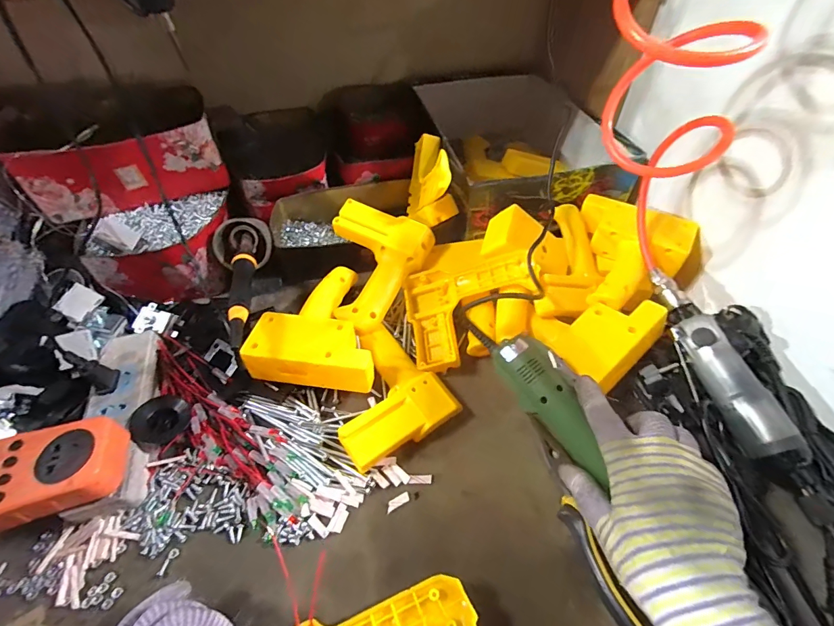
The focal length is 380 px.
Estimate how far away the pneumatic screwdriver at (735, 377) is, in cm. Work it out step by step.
Opposite edges: (649, 272), (796, 470)
Physical span across the line of sight: about 22.9 cm
Span in pixels = sqrt((796 - 649)^2 + (470 - 272)^2) = 247 px
Distance from the camera = focal length * physical span / span in pixels = 380 * 22.9 / 247 = 35.2 cm
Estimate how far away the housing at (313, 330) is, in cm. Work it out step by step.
Opposite edges: (239, 353), (371, 353)
Physical span across the line of sight: about 14.5 cm
Span in pixels = 371 - 239 = 132 px
Distance from the camera = focal length * physical span / span in pixels = 380 * 14.5 / 132 = 41.7 cm
